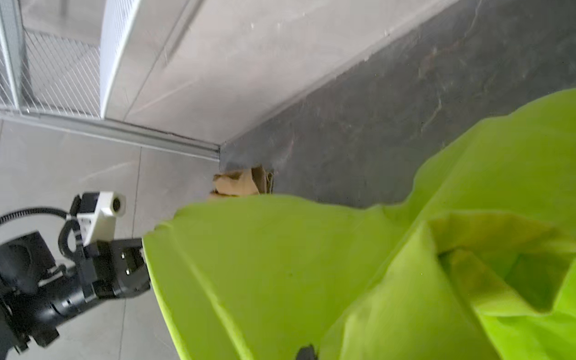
Can you tell me which is farther away, point (325, 165) or point (154, 171)?

Point (154, 171), it's more distant.

How much distance separates the camera from point (61, 301)?

Roughly 41.2 cm from the viewpoint.

Point (308, 349) and point (61, 301): distance?

About 44.1 cm.

Say the depth of point (96, 320).

Its depth is about 71.4 cm.

I'd like the distance from the camera to point (180, 198).

84.9 cm or so.

I want to know how far point (180, 198) is from point (246, 192).

Close to 29.2 cm.

